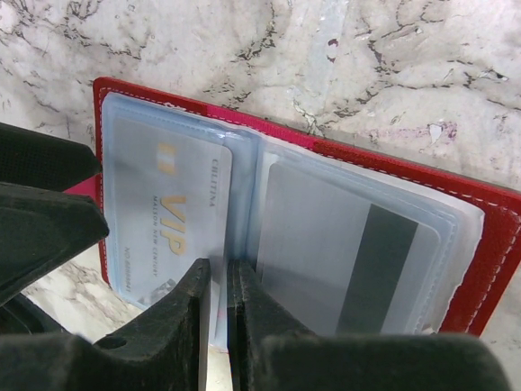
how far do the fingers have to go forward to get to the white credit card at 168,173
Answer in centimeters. Approximately 2.4 cm.
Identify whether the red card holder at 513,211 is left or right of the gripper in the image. The red card holder at 513,211? right.
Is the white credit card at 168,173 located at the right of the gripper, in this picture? No
